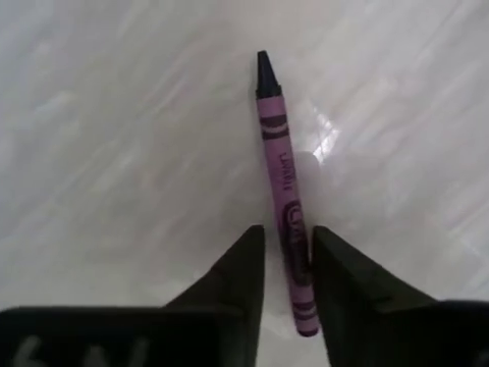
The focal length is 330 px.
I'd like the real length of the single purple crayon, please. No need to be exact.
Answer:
Around 84 mm
